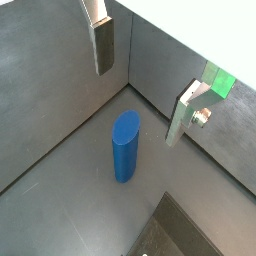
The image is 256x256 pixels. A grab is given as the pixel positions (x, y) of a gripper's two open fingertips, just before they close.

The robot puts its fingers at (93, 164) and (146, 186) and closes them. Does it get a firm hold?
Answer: No

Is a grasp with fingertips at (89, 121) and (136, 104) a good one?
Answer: No

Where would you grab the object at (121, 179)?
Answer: [[107, 141], [145, 142]]

